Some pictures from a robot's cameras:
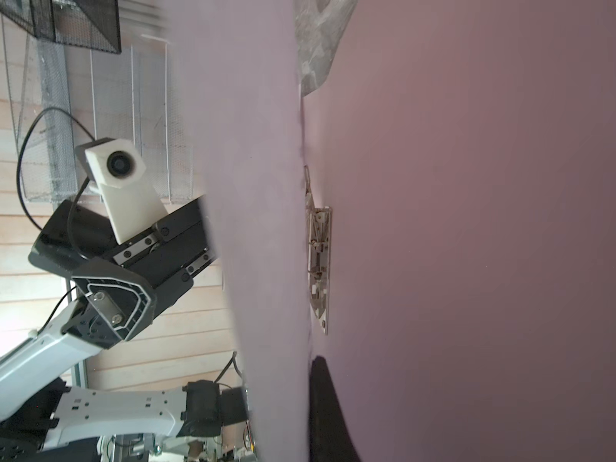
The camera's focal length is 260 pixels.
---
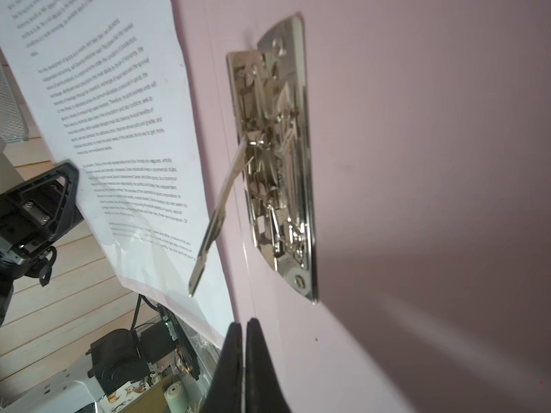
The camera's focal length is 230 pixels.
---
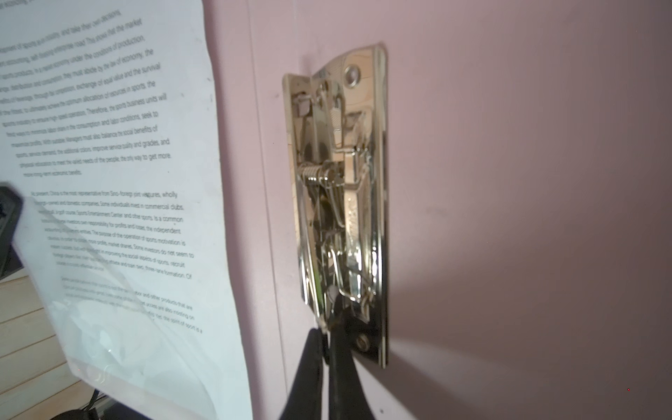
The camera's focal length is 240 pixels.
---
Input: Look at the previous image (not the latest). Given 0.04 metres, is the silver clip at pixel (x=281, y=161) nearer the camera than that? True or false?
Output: false
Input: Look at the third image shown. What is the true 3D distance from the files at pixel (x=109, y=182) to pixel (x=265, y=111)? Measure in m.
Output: 0.120 metres
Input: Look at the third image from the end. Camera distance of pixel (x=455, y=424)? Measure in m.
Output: 0.112 metres
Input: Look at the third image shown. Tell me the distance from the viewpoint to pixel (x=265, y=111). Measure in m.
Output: 0.089 metres
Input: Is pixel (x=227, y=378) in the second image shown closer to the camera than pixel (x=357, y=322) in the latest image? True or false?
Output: true
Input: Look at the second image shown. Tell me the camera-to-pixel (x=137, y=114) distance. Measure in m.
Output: 0.136 metres
